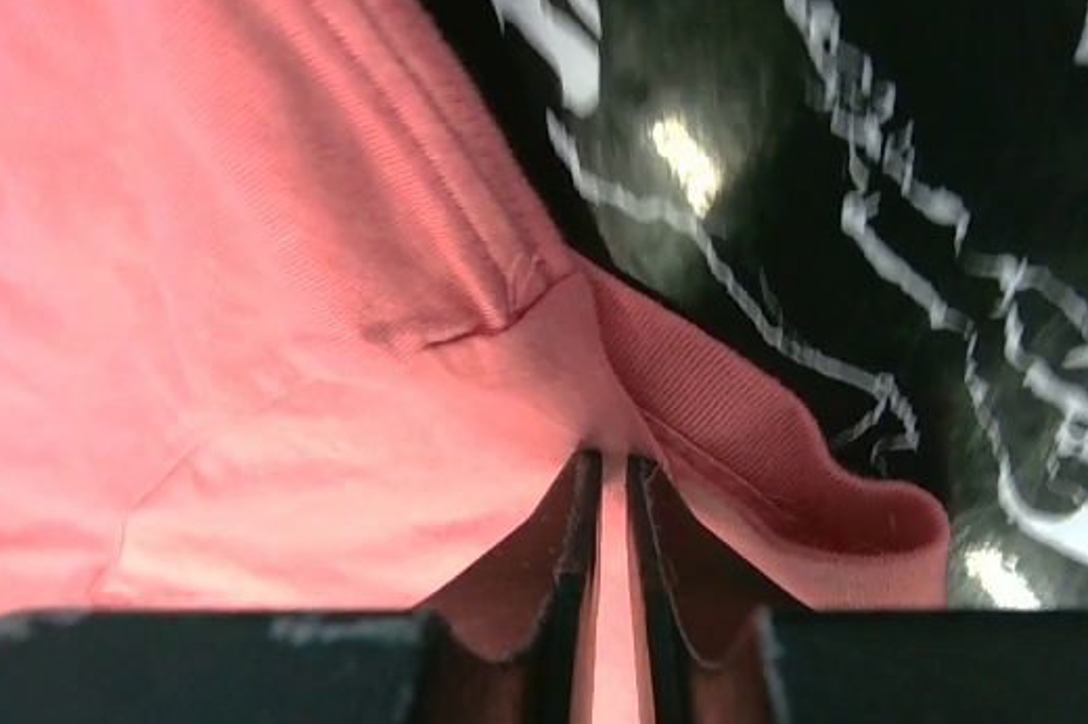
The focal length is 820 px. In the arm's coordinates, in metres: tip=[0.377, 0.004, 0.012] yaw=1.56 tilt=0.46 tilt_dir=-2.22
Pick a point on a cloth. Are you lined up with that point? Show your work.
Cloth: pixel (281, 346)
Spot straight below the gripper: (611, 473)
Error right in the image ≈ -0.059 m
Error up in the image ≈ 0.020 m
Image right, in the arm's axes = (cos(yaw), sin(yaw)) = (cos(1.56), sin(1.56)) = (0.011, 1.000)
Image up, in the arm's axes = (-sin(yaw), cos(yaw)) = (-1.000, 0.011)
Move = error right · image right + error up · image up = -0.059 · (0.011, 1.000) + 0.020 · (-1.000, 0.011) = (-0.021, -0.059) m
Target = tip + move = (0.377, 0.004) + (-0.021, -0.059) = (0.356, -0.055) m
Length of the move = √((-0.021)² + (-0.059)²) = 0.063 m
Lined up (within 0.02 m)? 0.063 ≥ 0.02, so no
